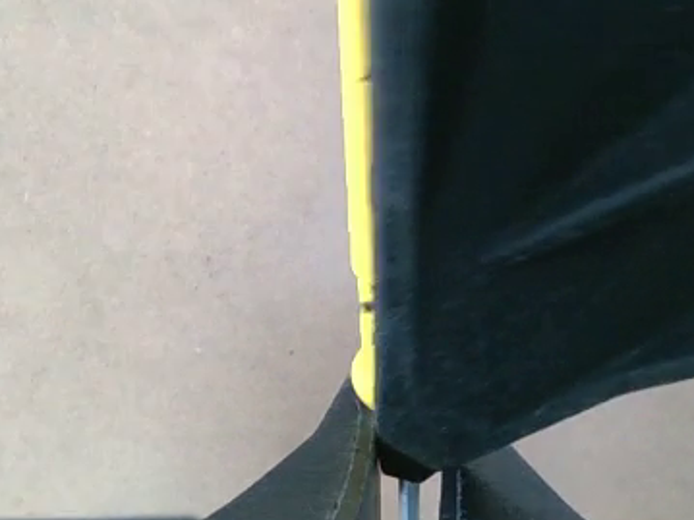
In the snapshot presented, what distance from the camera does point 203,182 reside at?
0.29 meters

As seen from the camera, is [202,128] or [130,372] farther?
[202,128]

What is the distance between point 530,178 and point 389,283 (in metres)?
0.02

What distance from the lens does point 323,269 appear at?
0.930 ft

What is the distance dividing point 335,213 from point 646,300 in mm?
225

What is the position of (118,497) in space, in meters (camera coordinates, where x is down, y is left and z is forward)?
(0.080, 0.075, 0.261)

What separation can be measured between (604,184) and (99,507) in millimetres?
242

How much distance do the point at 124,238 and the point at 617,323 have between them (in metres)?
0.24

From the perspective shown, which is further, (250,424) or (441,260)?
(250,424)

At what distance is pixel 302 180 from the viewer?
0.964 feet

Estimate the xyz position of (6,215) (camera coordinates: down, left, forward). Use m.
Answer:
(-0.015, 0.121, 0.291)

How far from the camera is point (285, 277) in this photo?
28.3cm

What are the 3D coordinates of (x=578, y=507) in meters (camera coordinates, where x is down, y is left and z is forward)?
(0.088, -0.082, 0.256)

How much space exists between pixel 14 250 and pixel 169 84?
83 mm

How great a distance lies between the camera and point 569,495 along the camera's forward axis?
258mm

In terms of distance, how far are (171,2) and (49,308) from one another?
129 millimetres

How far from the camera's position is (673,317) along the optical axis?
2.74 inches

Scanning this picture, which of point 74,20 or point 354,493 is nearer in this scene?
point 354,493

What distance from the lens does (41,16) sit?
315mm

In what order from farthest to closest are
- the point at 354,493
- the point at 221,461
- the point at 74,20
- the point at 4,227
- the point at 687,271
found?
1. the point at 74,20
2. the point at 4,227
3. the point at 221,461
4. the point at 354,493
5. the point at 687,271

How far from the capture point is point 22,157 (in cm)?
29.8

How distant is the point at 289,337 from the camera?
276 mm

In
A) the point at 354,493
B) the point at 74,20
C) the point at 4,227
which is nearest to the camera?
the point at 354,493
